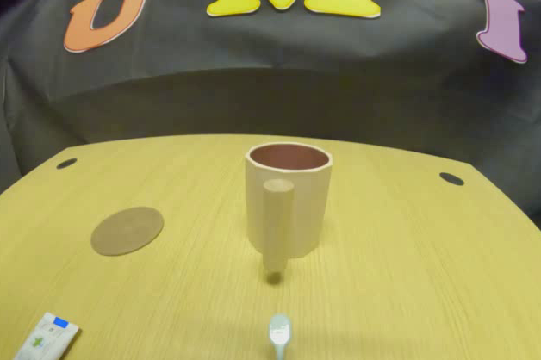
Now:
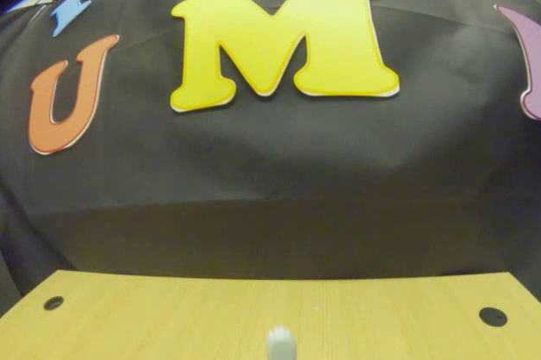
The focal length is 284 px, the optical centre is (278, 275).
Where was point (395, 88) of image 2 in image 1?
[377, 13]
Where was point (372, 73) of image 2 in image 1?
[362, 3]
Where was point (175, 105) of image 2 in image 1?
[210, 12]
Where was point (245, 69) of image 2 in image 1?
out of view
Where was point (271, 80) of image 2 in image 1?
[288, 0]
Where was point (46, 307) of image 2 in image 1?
[59, 167]
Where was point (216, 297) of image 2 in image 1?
[223, 141]
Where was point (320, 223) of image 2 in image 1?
[312, 93]
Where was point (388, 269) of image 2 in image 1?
[363, 136]
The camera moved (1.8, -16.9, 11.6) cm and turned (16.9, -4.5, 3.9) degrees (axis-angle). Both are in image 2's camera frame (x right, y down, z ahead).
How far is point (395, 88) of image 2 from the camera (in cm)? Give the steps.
Match in image 1: (377, 13)
Lens distortion: too large to triangulate
Depth by eye ≈ 28.4 cm
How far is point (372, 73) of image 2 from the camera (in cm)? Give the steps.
Match in image 1: (362, 3)
Lens distortion: too large to triangulate
Depth by eye ≈ 28.1 cm
